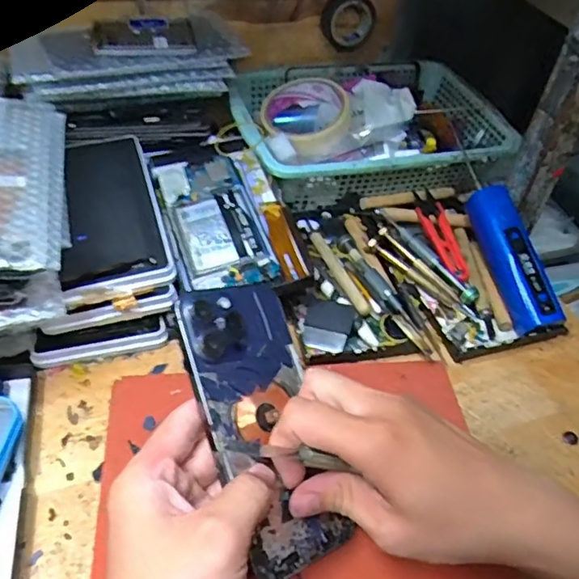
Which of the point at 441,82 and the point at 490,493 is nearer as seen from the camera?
the point at 490,493

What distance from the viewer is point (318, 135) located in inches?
23.54

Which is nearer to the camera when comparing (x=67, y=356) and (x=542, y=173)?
(x=67, y=356)

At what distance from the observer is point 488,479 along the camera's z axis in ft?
0.927

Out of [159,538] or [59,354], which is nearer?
[159,538]

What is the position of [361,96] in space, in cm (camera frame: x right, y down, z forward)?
(7.8, -20.8, 61.6)

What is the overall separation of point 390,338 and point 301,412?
7.06 inches

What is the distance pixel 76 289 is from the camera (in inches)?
16.20

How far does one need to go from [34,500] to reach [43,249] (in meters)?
0.158

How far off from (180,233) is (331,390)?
21.2cm

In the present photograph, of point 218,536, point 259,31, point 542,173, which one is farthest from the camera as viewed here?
point 259,31

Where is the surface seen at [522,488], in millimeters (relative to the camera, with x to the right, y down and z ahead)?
(116, 99, 283)

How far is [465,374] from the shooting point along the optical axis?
45.6 cm

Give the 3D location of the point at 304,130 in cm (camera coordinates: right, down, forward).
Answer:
(1.6, -17.5, 62.9)

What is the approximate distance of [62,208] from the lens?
381mm

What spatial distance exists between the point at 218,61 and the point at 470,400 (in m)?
0.363

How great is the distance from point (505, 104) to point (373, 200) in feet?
1.540

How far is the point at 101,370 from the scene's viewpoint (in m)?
0.429

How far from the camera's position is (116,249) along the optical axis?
440 mm

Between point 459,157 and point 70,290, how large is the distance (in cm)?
36.5

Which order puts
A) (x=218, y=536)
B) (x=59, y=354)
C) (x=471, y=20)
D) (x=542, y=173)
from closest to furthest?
(x=218, y=536) → (x=59, y=354) → (x=542, y=173) → (x=471, y=20)

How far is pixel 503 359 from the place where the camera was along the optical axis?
472 millimetres

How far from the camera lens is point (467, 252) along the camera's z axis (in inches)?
21.10
